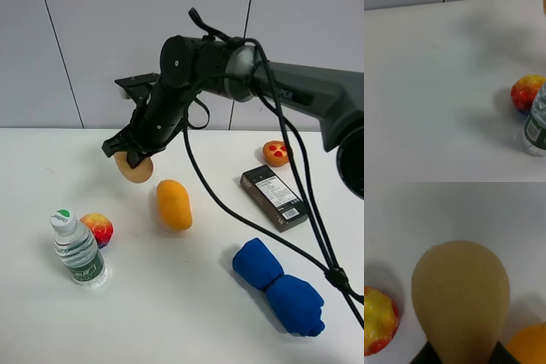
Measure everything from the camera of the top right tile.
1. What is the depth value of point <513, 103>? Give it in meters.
I'd estimate 0.383 m.
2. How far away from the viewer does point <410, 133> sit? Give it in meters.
Estimated at 0.376 m.
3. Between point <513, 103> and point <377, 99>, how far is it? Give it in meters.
Somewhere around 0.271 m.
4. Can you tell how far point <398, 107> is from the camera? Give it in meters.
Point <398, 107> sits about 0.412 m away.
